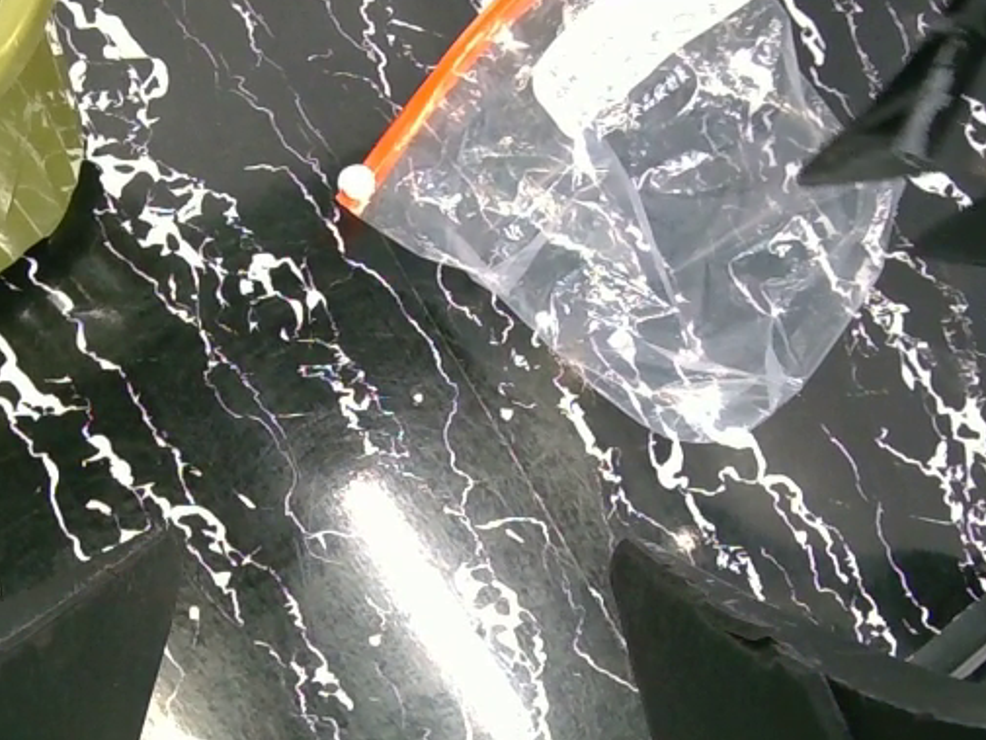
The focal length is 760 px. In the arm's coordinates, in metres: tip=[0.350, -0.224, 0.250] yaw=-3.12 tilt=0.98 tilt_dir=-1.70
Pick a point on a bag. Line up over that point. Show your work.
Bag: pixel (676, 215)
Spot straight below the gripper: (294, 535)
Error right in the picture: about 0.212 m
Error up in the picture: about 0.184 m
Picture right, in the arm's axes = (cos(yaw), sin(yaw)) = (cos(-3.12), sin(-3.12)) = (-1.000, -0.022)
Picture up, in the arm's axes = (-sin(yaw), cos(yaw)) = (0.022, -1.000)
Move = error right * picture right + error up * picture up = 0.212 * (-1.000, -0.022) + 0.184 * (0.022, -1.000) = (-0.208, -0.189) m
Goal = tip + move = (0.350, -0.224) + (-0.208, -0.189) = (0.142, -0.413) m
Distance to move = sqrt((-0.208)^2 + (-0.189)^2) = 0.281 m
Already lined up (within 0.02 m)? 0.281 >= 0.02, so no
